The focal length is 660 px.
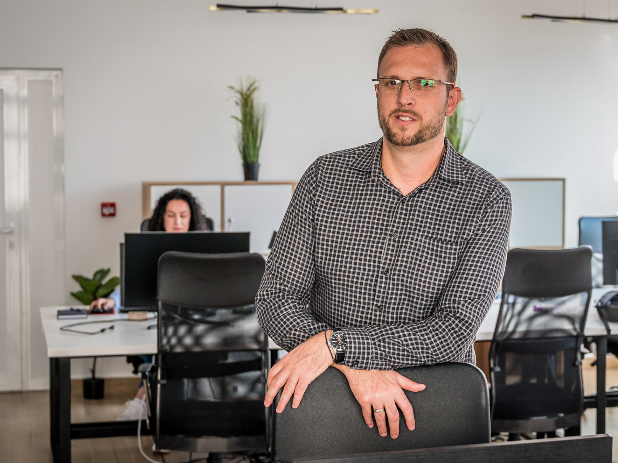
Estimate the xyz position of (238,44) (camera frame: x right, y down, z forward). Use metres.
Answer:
(-0.61, -1.62, 5.73)

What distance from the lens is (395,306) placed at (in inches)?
64.8

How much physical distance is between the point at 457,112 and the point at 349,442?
4.85 meters

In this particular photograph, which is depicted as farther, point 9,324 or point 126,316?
point 9,324

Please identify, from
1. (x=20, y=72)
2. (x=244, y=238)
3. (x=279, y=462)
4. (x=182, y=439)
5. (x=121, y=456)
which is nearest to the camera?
(x=279, y=462)

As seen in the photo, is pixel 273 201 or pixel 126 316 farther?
pixel 273 201

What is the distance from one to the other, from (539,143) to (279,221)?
103 inches

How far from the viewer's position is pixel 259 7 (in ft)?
17.9

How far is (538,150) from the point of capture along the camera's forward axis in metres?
6.20

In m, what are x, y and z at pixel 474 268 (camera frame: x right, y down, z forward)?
(0.39, 0.09, 1.58)

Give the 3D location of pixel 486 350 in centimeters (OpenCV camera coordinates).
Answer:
(131, 88, 486)

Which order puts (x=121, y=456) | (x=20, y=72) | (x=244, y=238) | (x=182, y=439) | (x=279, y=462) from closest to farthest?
(x=279, y=462), (x=182, y=439), (x=244, y=238), (x=121, y=456), (x=20, y=72)

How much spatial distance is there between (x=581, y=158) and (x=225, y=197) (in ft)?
11.2

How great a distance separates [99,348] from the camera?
2.97 metres

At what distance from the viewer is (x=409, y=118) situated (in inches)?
61.3

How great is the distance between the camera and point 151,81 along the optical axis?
5628 mm

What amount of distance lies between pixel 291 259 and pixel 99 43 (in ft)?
14.9

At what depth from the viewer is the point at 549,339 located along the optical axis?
324 cm

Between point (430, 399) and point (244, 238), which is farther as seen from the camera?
point (244, 238)

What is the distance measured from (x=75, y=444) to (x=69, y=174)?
7.61 ft

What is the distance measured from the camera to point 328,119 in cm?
590

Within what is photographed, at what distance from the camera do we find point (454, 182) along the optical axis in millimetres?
1687

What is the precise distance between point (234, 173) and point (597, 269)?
9.98 feet
